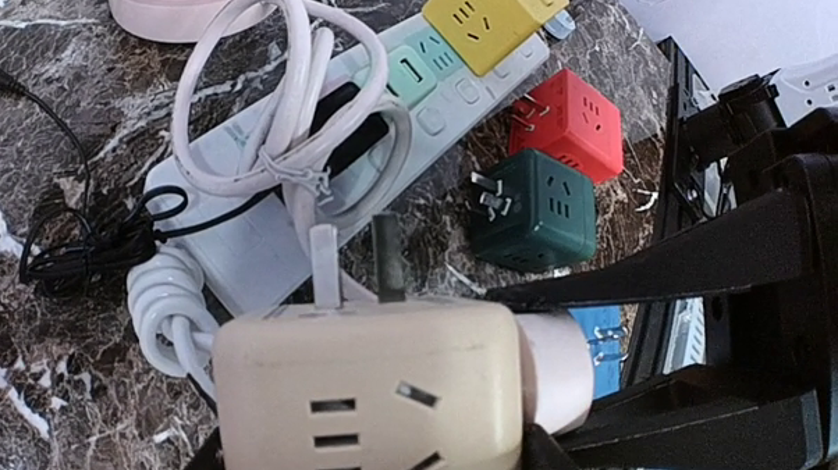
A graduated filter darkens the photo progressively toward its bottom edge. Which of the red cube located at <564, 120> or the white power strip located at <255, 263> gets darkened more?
the white power strip
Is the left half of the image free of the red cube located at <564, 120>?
yes
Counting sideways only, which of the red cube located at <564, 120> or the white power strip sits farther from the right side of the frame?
the white power strip
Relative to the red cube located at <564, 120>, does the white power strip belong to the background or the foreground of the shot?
the foreground
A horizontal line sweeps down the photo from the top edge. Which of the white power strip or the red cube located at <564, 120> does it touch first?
the red cube
